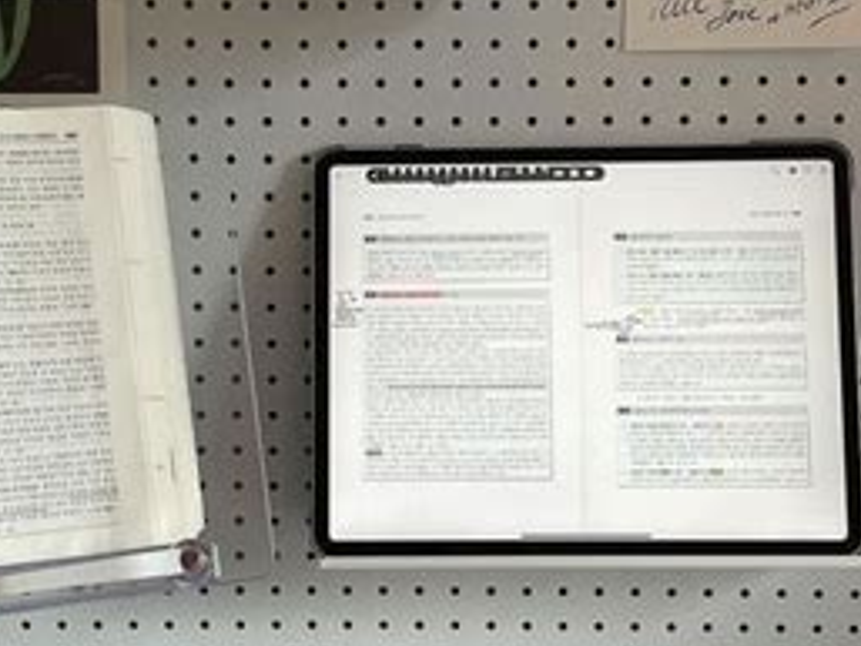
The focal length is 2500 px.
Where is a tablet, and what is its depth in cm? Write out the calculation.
Position in the image: (584, 353)
Endpoints: (323, 353), (852, 353)
Size in pixels = 852 - 323 = 529 px
True size ≈ 27.8 cm
Depth = focal length · true size / size in pixels = 2500 · 27.8 / 529 = 131.4 cm
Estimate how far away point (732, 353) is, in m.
1.310
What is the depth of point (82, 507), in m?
1.160
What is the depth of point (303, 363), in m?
1.345
